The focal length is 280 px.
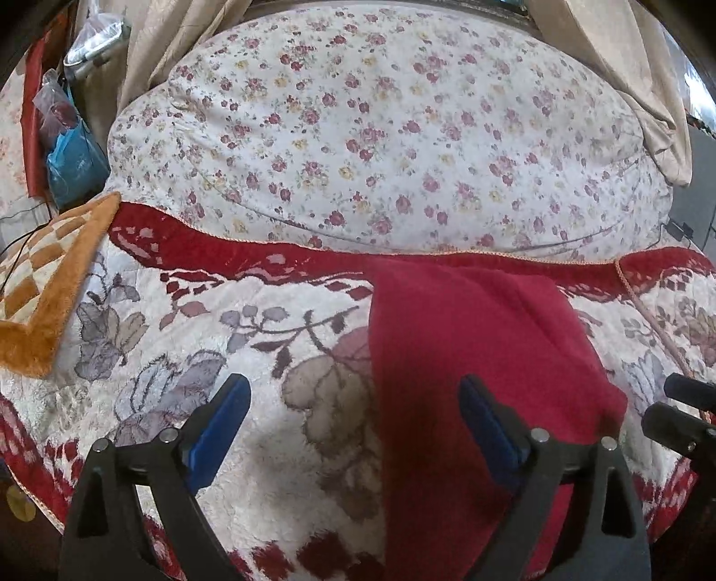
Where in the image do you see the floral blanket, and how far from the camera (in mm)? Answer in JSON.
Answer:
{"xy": [223, 349], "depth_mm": 238}

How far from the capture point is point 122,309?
28.3 centimetres

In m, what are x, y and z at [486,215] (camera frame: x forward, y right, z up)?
(0.420, 0.229, 0.145)

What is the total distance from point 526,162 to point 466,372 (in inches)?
19.36

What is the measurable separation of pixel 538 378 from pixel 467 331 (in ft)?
0.190

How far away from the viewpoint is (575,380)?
0.132 m

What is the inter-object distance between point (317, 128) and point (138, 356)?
452 millimetres

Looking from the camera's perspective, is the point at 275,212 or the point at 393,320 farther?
the point at 275,212

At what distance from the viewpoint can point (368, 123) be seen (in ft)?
1.333

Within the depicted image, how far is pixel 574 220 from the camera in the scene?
1.335 ft

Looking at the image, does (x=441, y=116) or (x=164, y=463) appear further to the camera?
(x=441, y=116)

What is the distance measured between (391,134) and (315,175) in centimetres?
14.8

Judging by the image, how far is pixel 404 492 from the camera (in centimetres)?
11.0

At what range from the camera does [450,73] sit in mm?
364

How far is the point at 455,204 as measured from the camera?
0.420 meters

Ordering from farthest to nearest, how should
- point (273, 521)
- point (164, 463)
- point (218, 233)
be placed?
1. point (218, 233)
2. point (273, 521)
3. point (164, 463)

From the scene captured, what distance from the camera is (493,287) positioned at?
20.4 cm

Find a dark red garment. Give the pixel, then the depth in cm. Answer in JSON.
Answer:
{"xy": [470, 357], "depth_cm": 15.4}

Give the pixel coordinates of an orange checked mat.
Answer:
(49, 286)

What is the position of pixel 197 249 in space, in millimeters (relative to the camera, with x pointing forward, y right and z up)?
(409, -267, 85)
